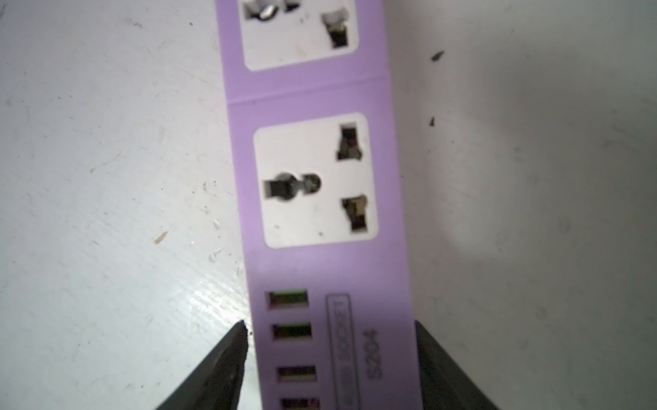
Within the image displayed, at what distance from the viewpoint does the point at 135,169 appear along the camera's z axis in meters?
0.11

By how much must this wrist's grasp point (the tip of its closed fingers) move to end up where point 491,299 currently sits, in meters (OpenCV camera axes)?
(0.068, -0.013, 0.000)

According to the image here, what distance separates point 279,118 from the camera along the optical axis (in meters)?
0.07

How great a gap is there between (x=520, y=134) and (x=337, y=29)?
0.09 metres

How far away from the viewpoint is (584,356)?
0.09 m

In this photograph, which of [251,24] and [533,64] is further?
[533,64]

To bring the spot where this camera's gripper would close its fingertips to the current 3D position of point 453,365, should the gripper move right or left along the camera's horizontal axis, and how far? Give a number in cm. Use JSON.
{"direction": "right", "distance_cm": 3.8}

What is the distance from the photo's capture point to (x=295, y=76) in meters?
0.07

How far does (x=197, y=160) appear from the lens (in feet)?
0.36

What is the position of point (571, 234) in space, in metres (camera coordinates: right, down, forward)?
(0.099, 0.012, 0.093)

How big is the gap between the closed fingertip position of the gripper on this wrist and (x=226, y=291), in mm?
51

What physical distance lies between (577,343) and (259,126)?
14.2 centimetres

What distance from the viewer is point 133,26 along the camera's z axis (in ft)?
0.38

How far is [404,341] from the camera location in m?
0.06

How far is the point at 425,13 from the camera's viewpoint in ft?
0.34

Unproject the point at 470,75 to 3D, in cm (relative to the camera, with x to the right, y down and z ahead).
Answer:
(6.3, -5.2, 10.0)

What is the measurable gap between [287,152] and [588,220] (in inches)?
4.78

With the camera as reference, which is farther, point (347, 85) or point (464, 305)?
point (464, 305)

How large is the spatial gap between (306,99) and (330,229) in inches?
1.40

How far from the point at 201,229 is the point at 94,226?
57 millimetres

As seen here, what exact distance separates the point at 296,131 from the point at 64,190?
0.446 feet

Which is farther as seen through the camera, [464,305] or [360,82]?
[464,305]

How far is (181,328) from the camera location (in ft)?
0.36

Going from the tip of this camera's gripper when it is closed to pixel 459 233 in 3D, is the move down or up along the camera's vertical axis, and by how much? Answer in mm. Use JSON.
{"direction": "up", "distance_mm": 38}

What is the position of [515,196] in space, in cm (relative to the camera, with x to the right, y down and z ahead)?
(7.9, -0.2, 9.6)
